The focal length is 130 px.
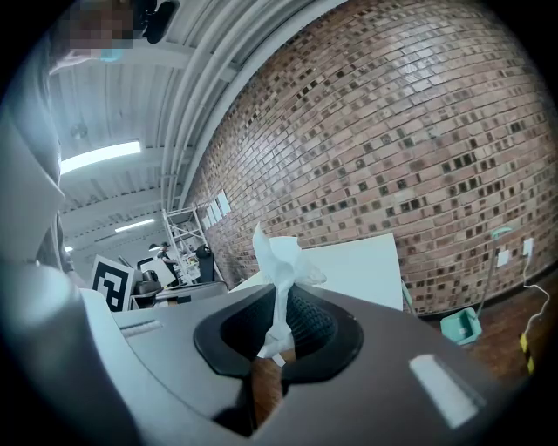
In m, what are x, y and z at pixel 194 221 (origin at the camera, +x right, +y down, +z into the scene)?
(-1.910, 0.048, 2.607)

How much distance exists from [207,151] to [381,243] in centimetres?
214.3

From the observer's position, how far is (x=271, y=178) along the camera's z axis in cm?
101.5

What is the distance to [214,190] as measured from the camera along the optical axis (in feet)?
5.547

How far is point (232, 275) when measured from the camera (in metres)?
2.042

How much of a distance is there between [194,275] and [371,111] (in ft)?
10.102

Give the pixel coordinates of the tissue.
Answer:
(282, 260)

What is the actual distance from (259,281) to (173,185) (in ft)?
9.965

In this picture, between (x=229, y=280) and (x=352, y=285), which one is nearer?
(x=352, y=285)

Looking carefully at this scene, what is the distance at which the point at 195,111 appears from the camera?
3.635 feet

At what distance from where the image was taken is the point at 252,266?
153.8cm

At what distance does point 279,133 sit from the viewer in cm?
86.0

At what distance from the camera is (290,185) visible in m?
0.921

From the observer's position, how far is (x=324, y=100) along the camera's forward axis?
605 millimetres

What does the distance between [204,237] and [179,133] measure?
6.120 ft

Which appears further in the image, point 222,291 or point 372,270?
point 372,270

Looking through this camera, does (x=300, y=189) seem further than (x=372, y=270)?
Yes

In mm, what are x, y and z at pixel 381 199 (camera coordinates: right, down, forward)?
(529, -104, 587)
